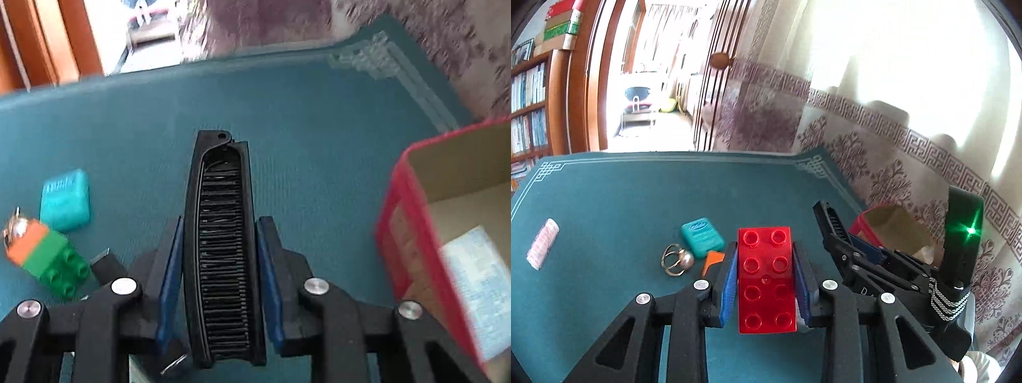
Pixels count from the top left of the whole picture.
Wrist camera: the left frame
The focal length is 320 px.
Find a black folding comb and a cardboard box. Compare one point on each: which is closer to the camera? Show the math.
Black folding comb: at (222, 258), depth ≈ 10.2 cm
Cardboard box: at (484, 165), depth ≈ 16.2 cm
Comparison: 10.2 < 16.2
Closer to the camera: black folding comb
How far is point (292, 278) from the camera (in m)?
0.084
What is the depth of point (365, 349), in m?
0.053
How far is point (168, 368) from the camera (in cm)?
11.7
